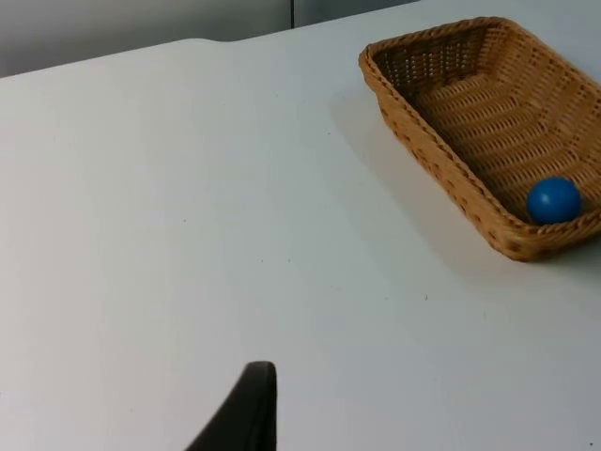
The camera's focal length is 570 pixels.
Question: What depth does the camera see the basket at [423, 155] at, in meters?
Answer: 0.552 m

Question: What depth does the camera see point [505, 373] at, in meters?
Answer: 0.419 m

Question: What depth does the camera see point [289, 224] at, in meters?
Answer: 0.512 m

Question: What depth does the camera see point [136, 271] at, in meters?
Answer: 0.472 m

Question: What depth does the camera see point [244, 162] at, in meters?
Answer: 0.571 m

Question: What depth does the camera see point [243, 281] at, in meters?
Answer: 0.466 m

